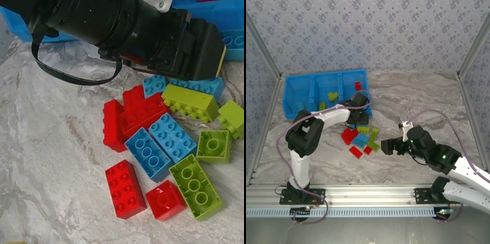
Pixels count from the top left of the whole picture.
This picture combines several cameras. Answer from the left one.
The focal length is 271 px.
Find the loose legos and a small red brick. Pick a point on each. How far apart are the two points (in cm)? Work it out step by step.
Loose legos: pixel (167, 150), depth ≈ 31.3 cm
Small red brick: pixel (165, 199), depth ≈ 28.8 cm
Offset across the image ≈ 5.2 cm
Depth offset = 31.3 − 28.8 = 2.5 cm
Total distance = √(offset across the image² + depth offset²) = √(5.2² + 2.5²) = 5.8 cm
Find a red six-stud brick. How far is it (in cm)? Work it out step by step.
Position in the image: (124, 188)
Opposite edges: (116, 163), (132, 215)
Apparent size = √((132 − 116)² + (215 − 163)²) = 54 px
Actual size ≈ 6.5 cm
Depth = focal length × actual size / apparent size = 271 × 6.5 / 54 = 32.6 cm
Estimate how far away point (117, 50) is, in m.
0.25
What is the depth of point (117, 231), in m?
0.32
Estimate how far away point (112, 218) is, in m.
0.33
